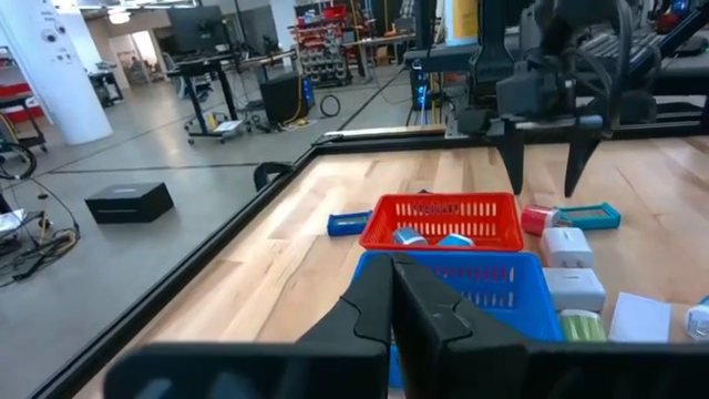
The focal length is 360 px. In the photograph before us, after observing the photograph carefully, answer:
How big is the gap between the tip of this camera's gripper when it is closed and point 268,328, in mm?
282

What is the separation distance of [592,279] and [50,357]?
6.924 ft

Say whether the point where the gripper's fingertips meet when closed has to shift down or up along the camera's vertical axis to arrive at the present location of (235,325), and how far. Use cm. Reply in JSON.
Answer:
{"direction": "down", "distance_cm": 10.5}

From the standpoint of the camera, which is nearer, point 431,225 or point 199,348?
point 199,348

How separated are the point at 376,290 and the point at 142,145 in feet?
18.380

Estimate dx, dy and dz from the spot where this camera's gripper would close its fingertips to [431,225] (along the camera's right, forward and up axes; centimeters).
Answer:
(8.0, 32.9, -0.9)

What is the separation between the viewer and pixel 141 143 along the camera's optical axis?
4920mm

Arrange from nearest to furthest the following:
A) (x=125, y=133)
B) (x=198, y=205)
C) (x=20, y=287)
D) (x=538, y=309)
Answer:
(x=538, y=309)
(x=20, y=287)
(x=198, y=205)
(x=125, y=133)

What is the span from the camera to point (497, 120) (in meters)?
0.413

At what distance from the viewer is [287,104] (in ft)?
14.778

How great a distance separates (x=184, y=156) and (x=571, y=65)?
4337 millimetres

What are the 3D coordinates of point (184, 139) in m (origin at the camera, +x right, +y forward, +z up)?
(-2.315, 4.770, 0.852)

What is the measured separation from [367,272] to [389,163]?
2.037ft

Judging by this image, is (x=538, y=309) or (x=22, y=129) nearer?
(x=538, y=309)

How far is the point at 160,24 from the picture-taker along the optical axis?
5150mm

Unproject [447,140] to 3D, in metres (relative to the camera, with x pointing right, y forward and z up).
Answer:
(0.179, 0.720, 0.126)

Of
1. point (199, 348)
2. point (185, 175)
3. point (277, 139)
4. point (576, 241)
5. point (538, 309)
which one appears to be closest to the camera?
point (199, 348)

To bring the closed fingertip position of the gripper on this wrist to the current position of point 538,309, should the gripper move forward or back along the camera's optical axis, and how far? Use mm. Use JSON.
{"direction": "forward", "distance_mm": 161}

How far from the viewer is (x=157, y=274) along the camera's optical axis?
205.6 centimetres

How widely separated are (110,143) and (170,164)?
193.8cm

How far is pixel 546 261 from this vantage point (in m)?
0.369

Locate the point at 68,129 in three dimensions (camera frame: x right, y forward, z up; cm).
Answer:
(-406.4, 497.7, 103.5)

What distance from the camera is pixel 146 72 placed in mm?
5386

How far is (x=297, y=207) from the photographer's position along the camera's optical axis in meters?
0.586

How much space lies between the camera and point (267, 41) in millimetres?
4805

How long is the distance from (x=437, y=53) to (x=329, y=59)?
4682 mm

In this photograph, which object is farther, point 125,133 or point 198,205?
point 125,133
